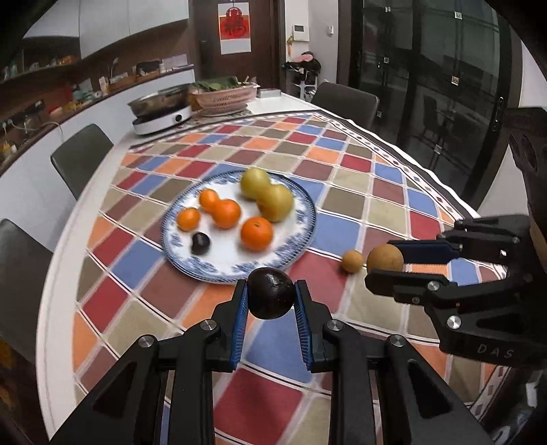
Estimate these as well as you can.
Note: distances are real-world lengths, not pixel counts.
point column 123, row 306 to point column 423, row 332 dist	35.2cm
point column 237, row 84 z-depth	69.9cm
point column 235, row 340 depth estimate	7.3cm
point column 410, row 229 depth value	27.5cm
